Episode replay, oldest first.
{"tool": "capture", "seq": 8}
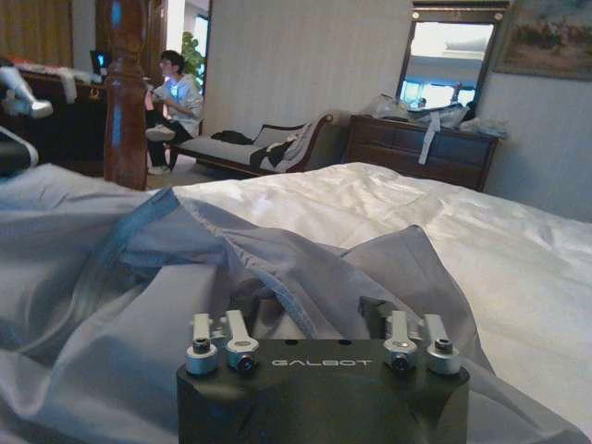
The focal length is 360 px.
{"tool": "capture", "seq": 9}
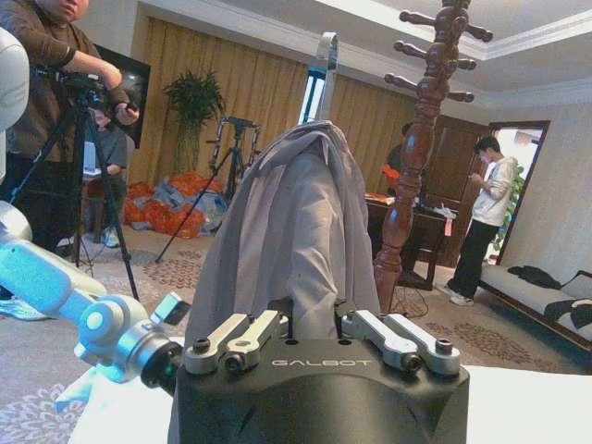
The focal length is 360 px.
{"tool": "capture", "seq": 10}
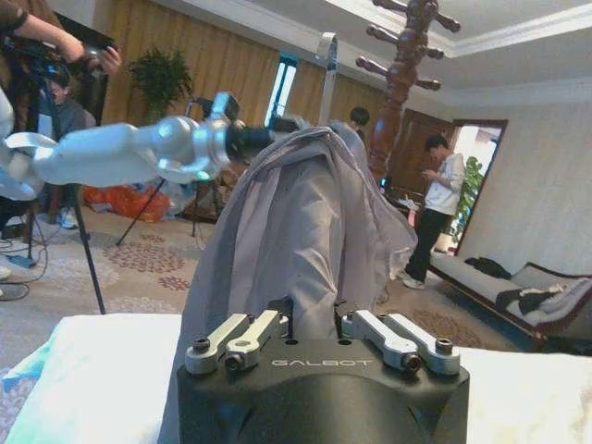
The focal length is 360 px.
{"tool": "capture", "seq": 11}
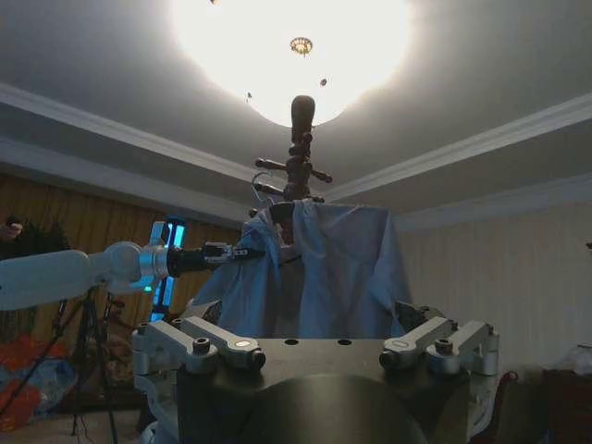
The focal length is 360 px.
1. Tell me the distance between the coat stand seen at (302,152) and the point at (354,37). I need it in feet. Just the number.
4.2
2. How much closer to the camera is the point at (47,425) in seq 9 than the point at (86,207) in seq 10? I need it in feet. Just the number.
7.1
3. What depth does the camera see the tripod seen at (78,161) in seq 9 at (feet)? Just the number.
5.5
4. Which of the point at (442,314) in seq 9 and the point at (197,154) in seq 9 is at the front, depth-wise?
point at (442,314) in seq 9
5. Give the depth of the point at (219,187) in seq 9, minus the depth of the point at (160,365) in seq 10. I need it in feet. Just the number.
11.4
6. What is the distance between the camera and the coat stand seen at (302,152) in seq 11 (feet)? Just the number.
3.9
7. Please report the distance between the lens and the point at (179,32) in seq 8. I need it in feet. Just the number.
15.4
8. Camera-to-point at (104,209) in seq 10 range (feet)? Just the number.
11.4
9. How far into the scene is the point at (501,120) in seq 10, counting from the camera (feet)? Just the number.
14.4
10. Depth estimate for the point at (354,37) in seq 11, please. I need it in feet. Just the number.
6.8
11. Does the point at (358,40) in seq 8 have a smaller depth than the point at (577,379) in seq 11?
No
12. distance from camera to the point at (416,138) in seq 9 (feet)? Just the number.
3.4
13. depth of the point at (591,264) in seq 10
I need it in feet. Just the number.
10.5
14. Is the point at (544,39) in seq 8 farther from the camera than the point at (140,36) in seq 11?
Yes
